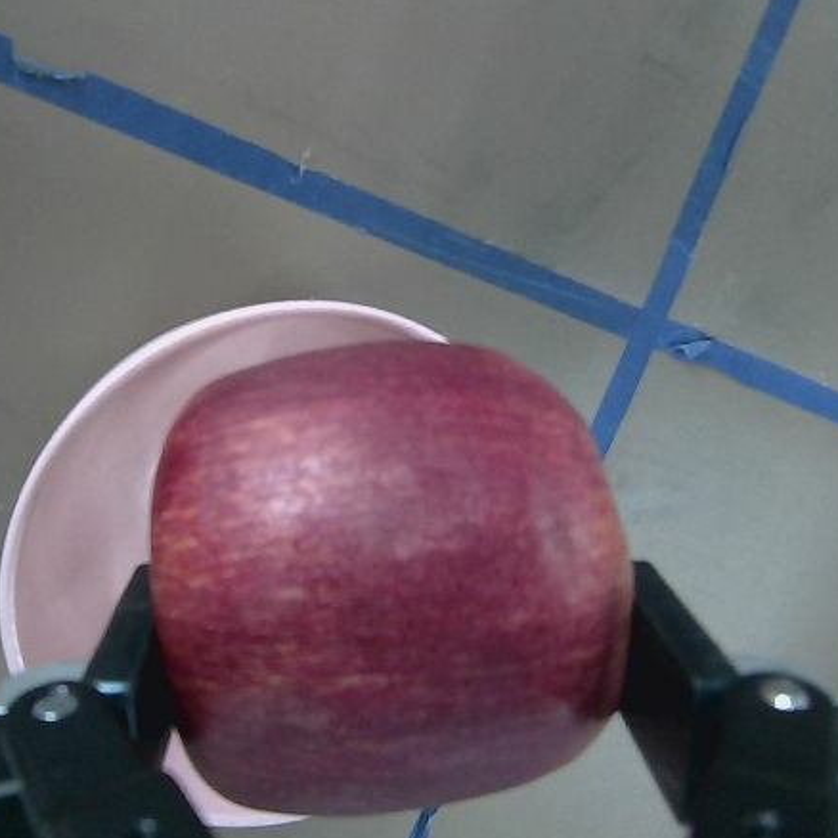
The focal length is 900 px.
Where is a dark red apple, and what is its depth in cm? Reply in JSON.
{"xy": [391, 573], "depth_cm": 12.2}
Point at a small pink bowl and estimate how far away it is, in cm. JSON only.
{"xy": [79, 525], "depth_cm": 20.8}
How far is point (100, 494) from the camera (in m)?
0.21
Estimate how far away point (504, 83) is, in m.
0.23
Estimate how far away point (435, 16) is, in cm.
22.5
